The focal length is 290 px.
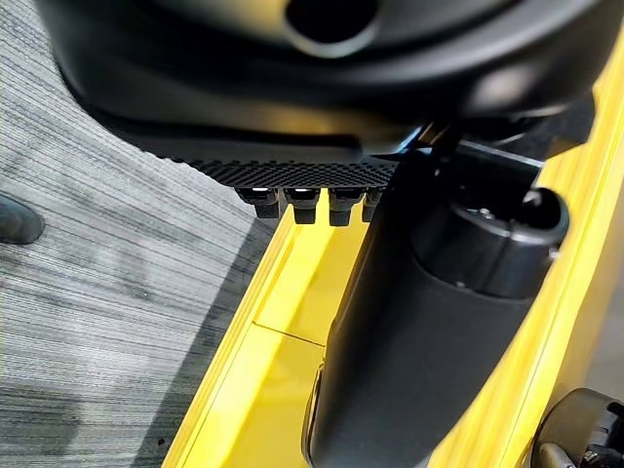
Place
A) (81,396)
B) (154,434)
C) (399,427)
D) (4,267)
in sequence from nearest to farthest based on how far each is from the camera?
(399,427), (4,267), (81,396), (154,434)

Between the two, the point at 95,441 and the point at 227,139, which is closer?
the point at 227,139

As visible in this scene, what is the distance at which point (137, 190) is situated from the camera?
514 millimetres

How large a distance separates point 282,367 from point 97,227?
403 mm

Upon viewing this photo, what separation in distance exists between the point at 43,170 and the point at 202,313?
0.36m

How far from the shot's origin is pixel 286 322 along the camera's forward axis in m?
0.55

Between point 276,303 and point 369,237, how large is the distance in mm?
478

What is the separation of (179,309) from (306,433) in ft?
1.92

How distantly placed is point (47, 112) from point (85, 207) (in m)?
0.14

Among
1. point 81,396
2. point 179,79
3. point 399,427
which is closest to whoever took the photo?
point 179,79

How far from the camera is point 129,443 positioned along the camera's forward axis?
0.58m

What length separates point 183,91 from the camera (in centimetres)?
4.9

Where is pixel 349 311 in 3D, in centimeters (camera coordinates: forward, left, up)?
(6.7, -0.5, -1.5)

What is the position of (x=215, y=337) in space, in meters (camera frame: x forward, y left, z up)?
(0.660, 0.248, -0.204)

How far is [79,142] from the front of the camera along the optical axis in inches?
17.97

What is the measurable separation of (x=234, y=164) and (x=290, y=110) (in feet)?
0.10

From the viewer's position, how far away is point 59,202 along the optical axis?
456mm

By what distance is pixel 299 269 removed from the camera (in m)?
0.54

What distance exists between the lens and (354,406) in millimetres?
69

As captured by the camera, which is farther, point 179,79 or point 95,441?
point 95,441

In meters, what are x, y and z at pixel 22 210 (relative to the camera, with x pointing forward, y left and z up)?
(0.426, 0.445, 0.054)

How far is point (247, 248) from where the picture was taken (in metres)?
0.67

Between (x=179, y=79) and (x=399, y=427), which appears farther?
(x=399, y=427)
